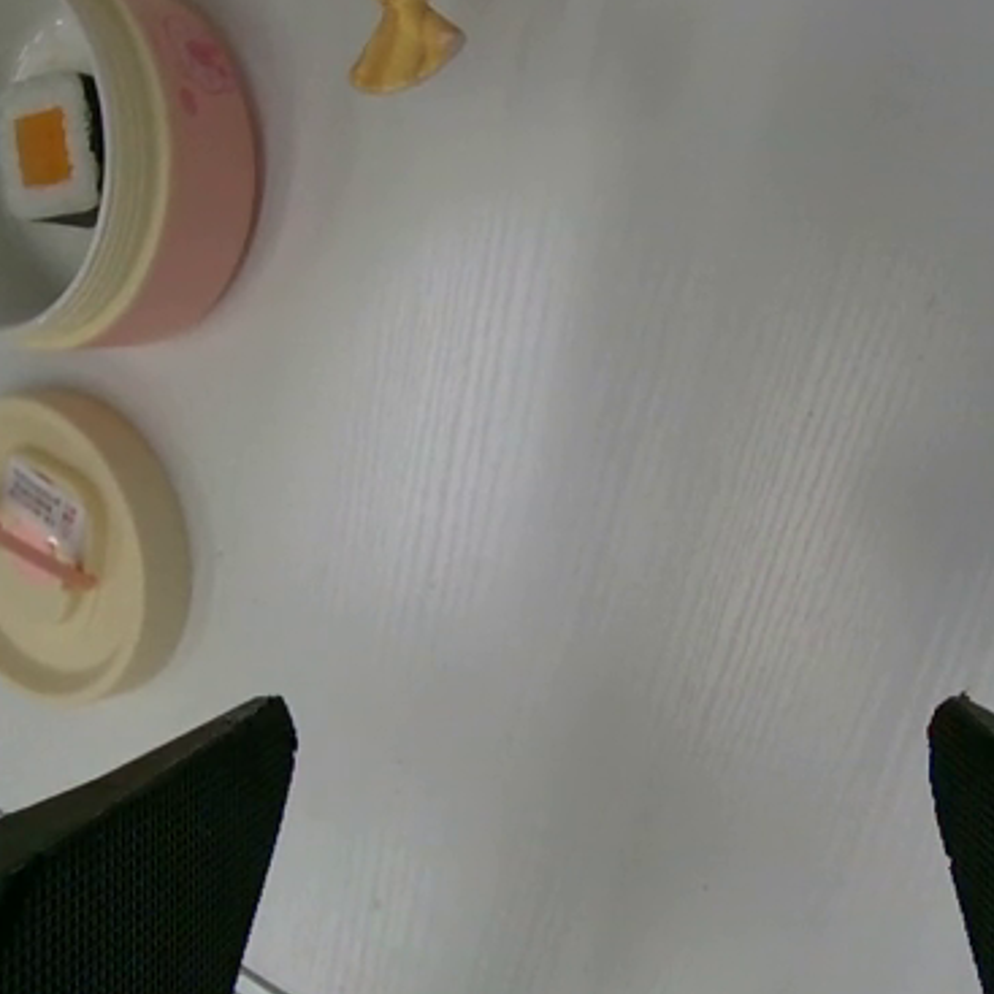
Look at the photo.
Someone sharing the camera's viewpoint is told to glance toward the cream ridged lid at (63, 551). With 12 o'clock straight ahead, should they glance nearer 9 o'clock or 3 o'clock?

9 o'clock.

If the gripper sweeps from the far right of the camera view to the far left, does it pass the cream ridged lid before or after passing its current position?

After.

